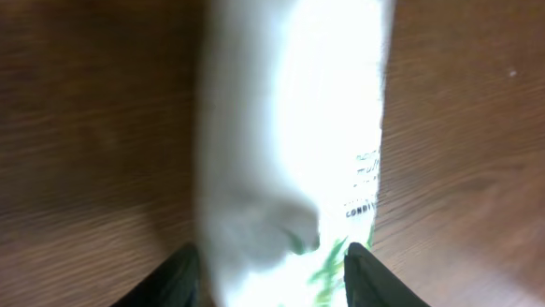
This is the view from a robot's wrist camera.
> How much further from the lens than the spot at (105, 249) is the spot at (523, 21)?
[A] 4.5 inches
[B] 3.0 inches
[C] 10.4 inches
[D] 6.9 inches
B
> I'm wondering how far the spot at (419, 170) is from the spot at (351, 272).
[A] 4.5 inches
[B] 7.8 inches
[C] 2.6 inches
[D] 1.5 inches
A
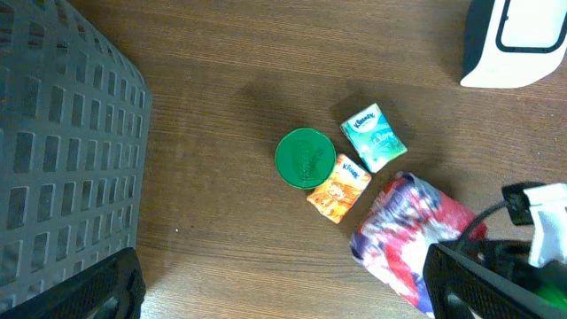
> I'm wondering how far the spot at (538, 132) is from the spot at (93, 272).
[A] 38.4 inches
[B] 19.8 inches
B
